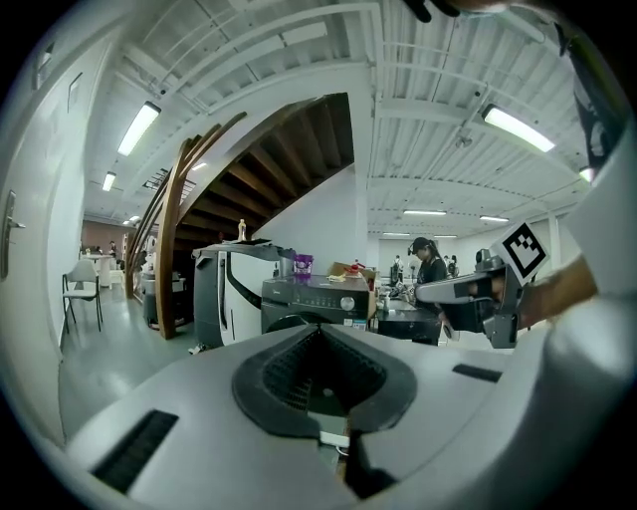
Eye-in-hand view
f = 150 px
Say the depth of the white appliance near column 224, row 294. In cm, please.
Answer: 97.7 cm
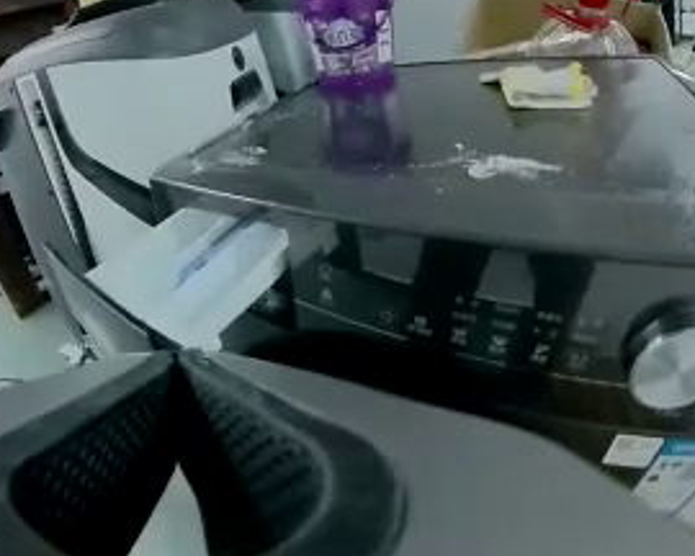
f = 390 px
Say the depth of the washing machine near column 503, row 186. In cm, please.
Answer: 29.8 cm
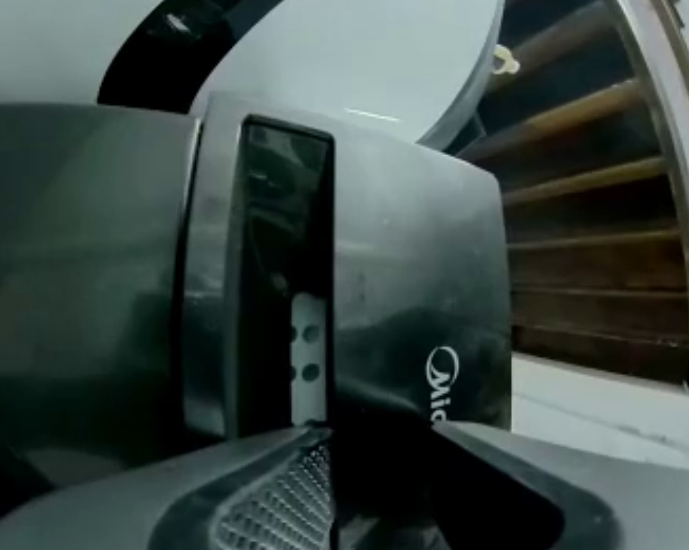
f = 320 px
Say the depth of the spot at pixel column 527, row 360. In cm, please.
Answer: 167.5 cm
